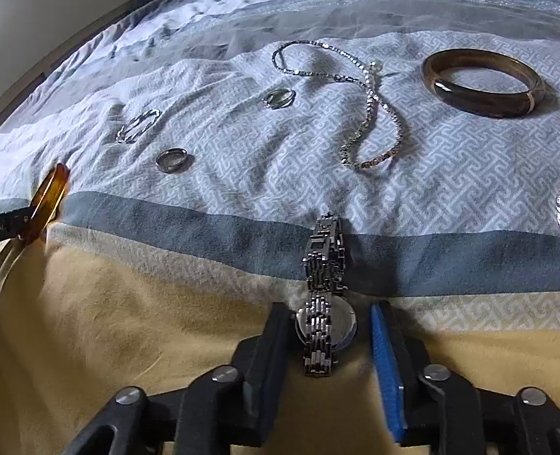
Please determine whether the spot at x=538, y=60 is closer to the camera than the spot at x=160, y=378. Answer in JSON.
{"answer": false}

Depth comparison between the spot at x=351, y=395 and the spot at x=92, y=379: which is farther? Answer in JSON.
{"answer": "spot at x=92, y=379"}

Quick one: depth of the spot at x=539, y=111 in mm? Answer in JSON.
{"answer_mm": 120}

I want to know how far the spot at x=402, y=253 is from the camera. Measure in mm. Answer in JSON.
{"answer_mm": 103}

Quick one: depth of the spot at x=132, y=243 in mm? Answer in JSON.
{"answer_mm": 151}

